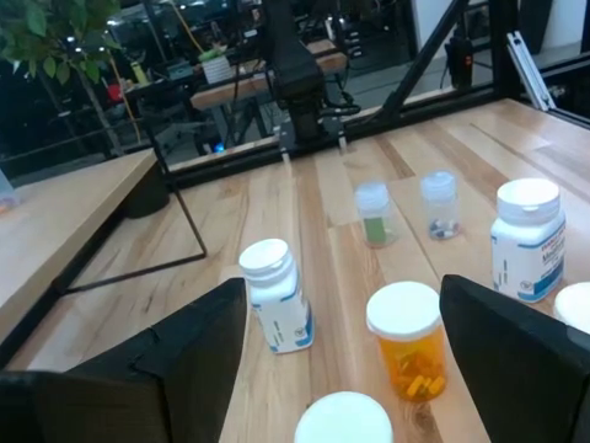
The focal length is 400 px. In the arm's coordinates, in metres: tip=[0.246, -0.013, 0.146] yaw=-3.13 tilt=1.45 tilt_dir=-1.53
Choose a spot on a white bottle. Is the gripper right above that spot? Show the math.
White bottle: at (282, 307)
Where the gripper would land: below the image
Offset right in the image ≈ -0.059 m
Offset up in the image ≈ 0.148 m
Image right, in the arm's axes = (cos(yaw), sin(yaw)) = (cos(-3.13), sin(-3.13)) = (-1.000, -0.012)
Image up, in the arm's axes = (-sin(yaw), cos(yaw)) = (0.012, -1.000)
Move = offset right · image right + offset up · image up = -0.059 · (-1.000, -0.012) + 0.148 · (0.012, -1.000) = (0.061, -0.147) m
Target = tip + move = (0.246, -0.013) + (0.061, -0.147) = (0.307, -0.160) m
Distance to move = √(0.061² + (-0.147)²) = 0.159 m
Lined up (within 0.02 m)? 0.159 ≥ 0.02, so no
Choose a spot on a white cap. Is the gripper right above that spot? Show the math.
White cap: at (344, 419)
Where the gripper would land: below the image
Offset right in the image ≈ -0.017 m
Offset up in the image ≈ 0.033 m
Image right, in the arm's axes = (cos(yaw), sin(yaw)) = (cos(-3.13), sin(-3.13)) = (-1.000, -0.012)
Image up, in the arm's axes = (-sin(yaw), cos(yaw)) = (0.012, -1.000)
Move = offset right · image right + offset up · image up = -0.017 · (-1.000, -0.012) + 0.033 · (0.012, -1.000) = (0.017, -0.033) m
Target = tip + move = (0.246, -0.013) + (0.017, -0.033) = (0.263, -0.046) m
Distance to move = √(0.017² + (-0.033)²) = 0.037 m
Lined up (within 0.02 m)? 0.037 ≥ 0.02, so no
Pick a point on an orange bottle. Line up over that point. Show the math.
Orange bottle: at (402, 311)
Where the gripper would land: below the image
Offset right in the image ≈ 0.023 m
Offset up in the image ≈ 0.095 m
Image right, in the arm's axes = (cos(yaw), sin(yaw)) = (cos(-3.13), sin(-3.13)) = (-1.000, -0.012)
Image up, in the arm's axes = (-sin(yaw), cos(yaw)) = (0.012, -1.000)
Move = offset right · image right + offset up · image up = 0.023 · (-1.000, -0.012) + 0.095 · (0.012, -1.000) = (-0.022, -0.095) m
Target = tip + move = (0.246, -0.013) + (-0.022, -0.095) = (0.224, -0.108) m
Distance to move = √((-0.022)² + (-0.095)²) = 0.098 m
Lined up before moving (within 0.02 m)? 0.098 ≥ 0.02, so no
